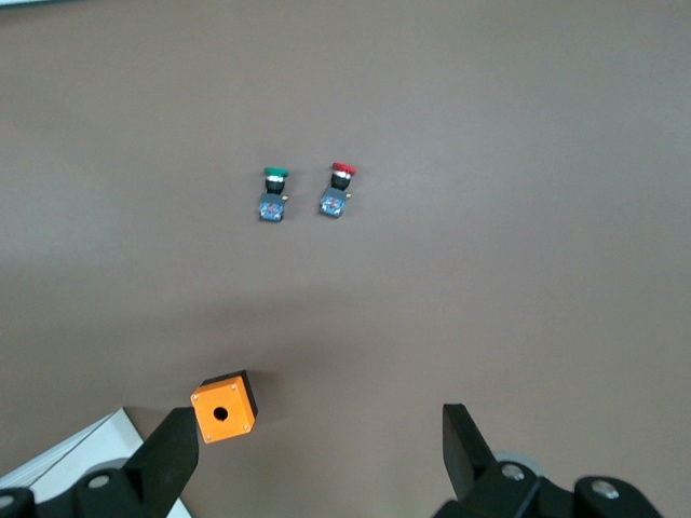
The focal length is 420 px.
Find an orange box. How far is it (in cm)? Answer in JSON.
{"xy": [224, 404], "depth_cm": 62.7}
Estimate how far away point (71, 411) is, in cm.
68.9
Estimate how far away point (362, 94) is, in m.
0.65
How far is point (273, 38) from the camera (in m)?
0.64
